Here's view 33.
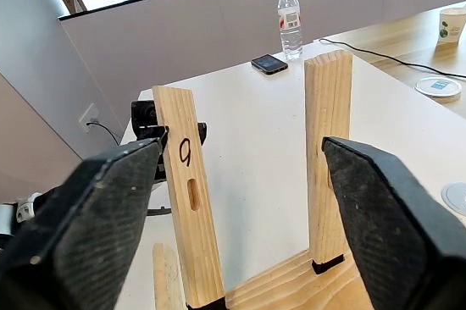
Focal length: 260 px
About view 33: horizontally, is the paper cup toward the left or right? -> right
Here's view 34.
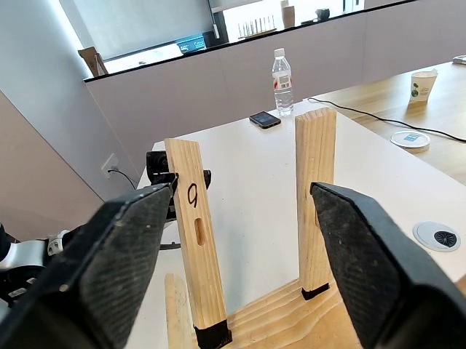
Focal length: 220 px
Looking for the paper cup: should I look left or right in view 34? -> right
